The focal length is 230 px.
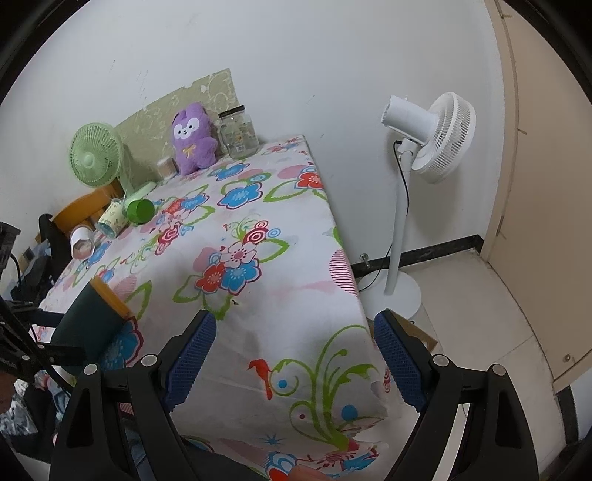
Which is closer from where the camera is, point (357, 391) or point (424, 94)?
point (357, 391)

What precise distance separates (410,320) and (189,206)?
90.7 cm

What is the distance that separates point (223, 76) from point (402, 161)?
60.0 centimetres

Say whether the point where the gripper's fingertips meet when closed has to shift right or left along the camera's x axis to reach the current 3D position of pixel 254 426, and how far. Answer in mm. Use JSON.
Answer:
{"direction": "left", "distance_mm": 25}

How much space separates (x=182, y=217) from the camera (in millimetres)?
358

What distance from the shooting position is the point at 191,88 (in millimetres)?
528

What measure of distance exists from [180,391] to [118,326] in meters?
0.188

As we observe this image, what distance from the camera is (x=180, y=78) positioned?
49.7 centimetres

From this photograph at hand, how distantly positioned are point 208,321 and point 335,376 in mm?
79

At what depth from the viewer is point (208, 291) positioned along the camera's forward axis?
0.201m

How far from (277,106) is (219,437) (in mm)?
751

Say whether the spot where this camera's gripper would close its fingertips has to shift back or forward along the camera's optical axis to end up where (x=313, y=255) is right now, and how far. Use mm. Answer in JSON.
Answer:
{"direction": "forward", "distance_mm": 77}

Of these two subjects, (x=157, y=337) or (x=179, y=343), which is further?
(x=157, y=337)

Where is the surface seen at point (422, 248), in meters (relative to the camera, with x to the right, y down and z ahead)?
(0.634, -0.021, 1.001)

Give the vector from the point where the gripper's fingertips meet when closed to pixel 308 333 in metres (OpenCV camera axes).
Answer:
(0.009, 0.019, 0.017)

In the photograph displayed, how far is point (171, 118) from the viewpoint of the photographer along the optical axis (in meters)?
0.579

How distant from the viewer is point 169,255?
0.270m

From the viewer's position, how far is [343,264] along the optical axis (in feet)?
0.623

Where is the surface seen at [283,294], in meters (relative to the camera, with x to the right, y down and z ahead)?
(-0.009, 0.034, 0.179)

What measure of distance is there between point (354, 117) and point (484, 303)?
974mm

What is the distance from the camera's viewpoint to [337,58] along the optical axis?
1.631ft

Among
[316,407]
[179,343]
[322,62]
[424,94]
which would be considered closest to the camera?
[179,343]

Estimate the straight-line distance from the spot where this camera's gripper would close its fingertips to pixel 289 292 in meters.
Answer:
0.050

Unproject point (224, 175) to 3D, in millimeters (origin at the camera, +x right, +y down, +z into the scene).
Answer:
(-157, -171, 474)

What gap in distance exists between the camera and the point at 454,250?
1.026 m

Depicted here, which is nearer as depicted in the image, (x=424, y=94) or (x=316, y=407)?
(x=316, y=407)

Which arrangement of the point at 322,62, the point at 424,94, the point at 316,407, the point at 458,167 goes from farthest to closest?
1. the point at 458,167
2. the point at 424,94
3. the point at 322,62
4. the point at 316,407
